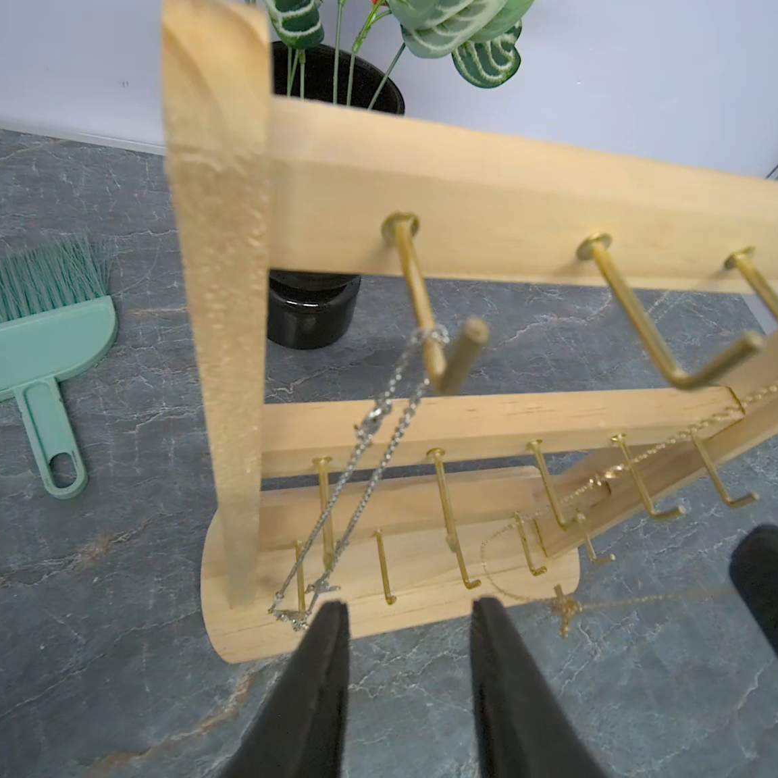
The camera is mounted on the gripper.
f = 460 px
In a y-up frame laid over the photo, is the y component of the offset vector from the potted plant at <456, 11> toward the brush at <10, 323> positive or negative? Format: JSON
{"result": "negative"}

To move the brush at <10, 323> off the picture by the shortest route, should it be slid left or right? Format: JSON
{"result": "left"}

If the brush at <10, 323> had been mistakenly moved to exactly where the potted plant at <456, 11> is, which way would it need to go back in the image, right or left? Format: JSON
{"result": "left"}

